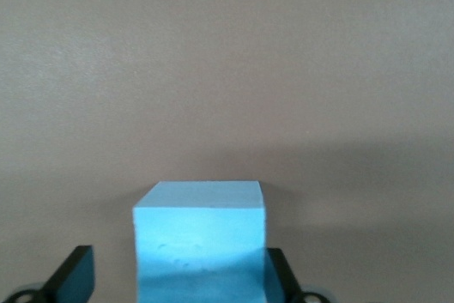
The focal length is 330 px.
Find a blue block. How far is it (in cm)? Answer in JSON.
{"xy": [198, 230], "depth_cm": 14.7}
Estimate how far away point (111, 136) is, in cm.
20.4
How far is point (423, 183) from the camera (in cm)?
19.7
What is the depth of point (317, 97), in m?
0.196
